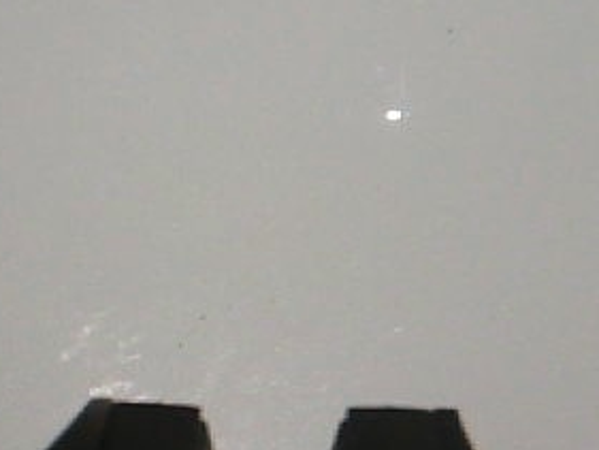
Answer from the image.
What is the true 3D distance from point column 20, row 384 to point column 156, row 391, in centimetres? Around 5.8 centimetres.
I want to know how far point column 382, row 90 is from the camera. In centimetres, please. It's about 57.4 centimetres away.
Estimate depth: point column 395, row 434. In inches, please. Roughly 4.3 inches from the viewpoint.
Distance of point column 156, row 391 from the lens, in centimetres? The camera is 42.4 centimetres from point column 156, row 391.
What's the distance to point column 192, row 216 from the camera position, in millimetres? It's roughly 504 millimetres from the lens.
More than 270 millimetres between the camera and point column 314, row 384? yes
